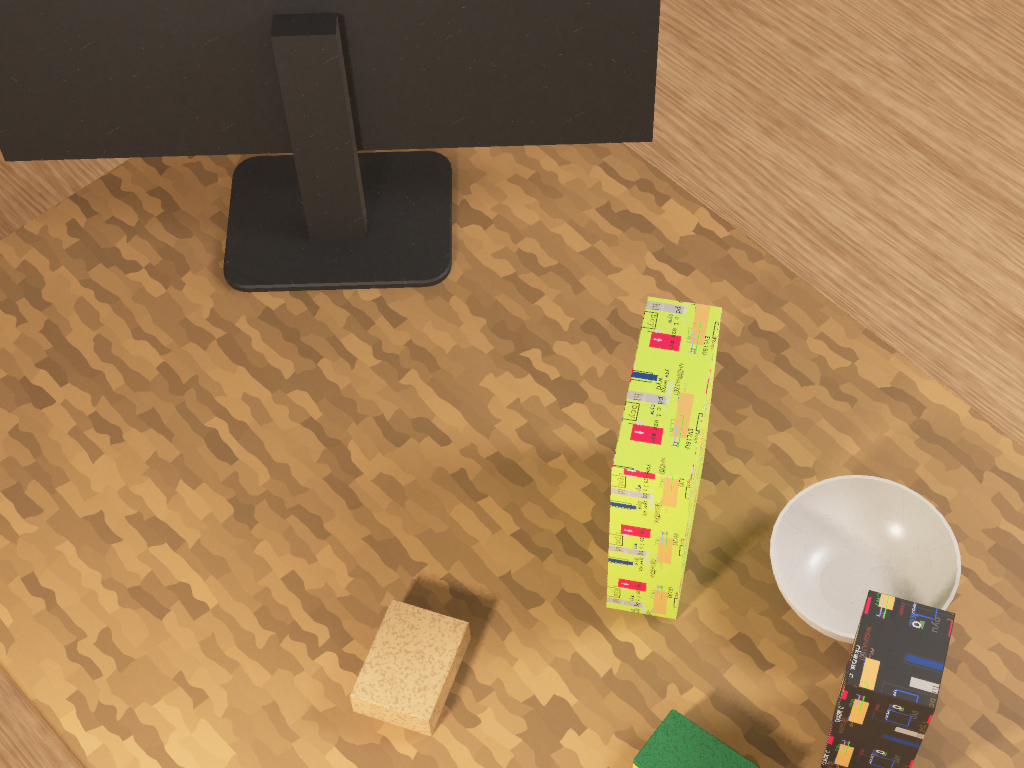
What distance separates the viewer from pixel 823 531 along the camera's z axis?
1.479 meters

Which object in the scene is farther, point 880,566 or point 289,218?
point 289,218

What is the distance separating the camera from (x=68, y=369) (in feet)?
5.300

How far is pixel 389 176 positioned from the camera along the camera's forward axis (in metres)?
1.728

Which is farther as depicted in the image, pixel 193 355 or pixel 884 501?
pixel 193 355

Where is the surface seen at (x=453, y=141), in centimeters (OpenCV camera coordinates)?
(-5.4, -22.5, 161.0)

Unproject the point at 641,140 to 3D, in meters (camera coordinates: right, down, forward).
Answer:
(0.120, -0.226, 1.613)

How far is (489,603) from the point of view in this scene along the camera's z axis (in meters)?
1.464

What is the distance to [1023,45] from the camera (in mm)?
2684

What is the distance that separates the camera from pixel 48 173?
2.587 metres

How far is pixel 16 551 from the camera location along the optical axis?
4.939 feet

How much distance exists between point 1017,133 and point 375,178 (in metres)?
1.242

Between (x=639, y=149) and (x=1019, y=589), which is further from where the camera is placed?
(x=639, y=149)

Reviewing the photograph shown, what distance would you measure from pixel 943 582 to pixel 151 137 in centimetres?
80.9

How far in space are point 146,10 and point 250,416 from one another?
1.215ft

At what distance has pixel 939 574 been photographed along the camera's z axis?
4.709 ft

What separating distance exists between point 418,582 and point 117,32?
538mm
